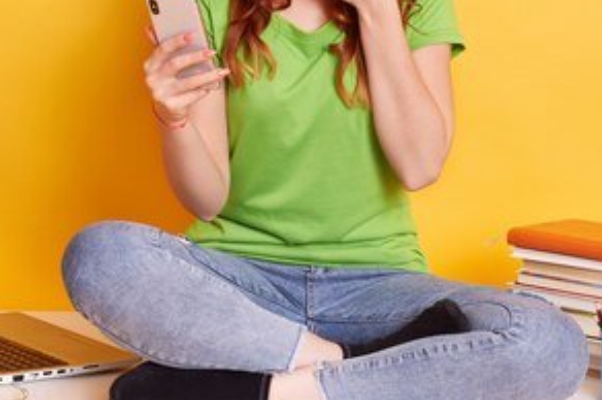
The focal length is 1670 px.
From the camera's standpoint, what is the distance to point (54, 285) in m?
2.63

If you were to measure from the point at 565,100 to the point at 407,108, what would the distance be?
1.48 ft

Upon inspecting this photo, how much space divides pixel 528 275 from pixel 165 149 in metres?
0.53

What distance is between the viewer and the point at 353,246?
90.8 inches

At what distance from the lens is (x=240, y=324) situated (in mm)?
1983

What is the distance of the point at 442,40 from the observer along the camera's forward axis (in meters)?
2.31

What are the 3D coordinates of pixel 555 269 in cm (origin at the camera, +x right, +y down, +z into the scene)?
(34, 9, 227)

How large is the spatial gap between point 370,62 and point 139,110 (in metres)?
0.52

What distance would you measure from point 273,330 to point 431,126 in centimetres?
39

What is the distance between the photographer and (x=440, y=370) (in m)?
1.93

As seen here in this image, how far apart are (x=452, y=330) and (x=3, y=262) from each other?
0.90m

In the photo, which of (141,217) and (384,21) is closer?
(384,21)

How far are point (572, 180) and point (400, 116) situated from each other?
48cm

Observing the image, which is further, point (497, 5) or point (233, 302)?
point (497, 5)

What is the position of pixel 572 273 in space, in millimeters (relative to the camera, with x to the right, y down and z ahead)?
(362, 97, 2244)

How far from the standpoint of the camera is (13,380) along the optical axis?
2110mm

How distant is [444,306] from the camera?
2038 mm

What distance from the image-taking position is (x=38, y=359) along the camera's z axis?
7.17 ft

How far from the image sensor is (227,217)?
2.33 metres

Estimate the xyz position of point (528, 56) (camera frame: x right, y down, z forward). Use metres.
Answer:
(0.35, -0.22, 2.57)
